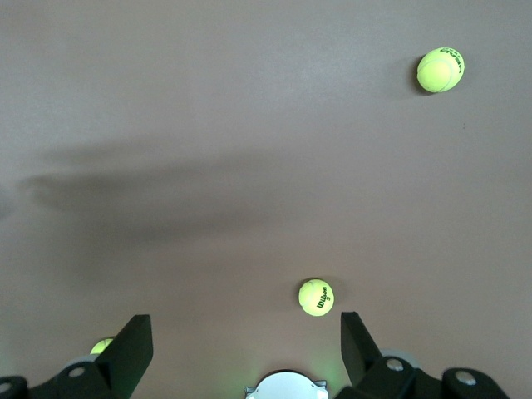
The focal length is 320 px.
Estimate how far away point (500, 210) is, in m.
0.60
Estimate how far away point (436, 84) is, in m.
0.50
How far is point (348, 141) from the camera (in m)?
0.57
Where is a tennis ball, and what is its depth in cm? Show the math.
Position in the image: (440, 70)
Opposite edges: (425, 54), (454, 84)
Size in pixels = √((454 − 425)² + (84 − 54)²) = 42 px
True size ≈ 6.4 cm
Distance = focal length × true size ÷ size in pixels = 320 × 6.4 ÷ 42 = 48.8 cm
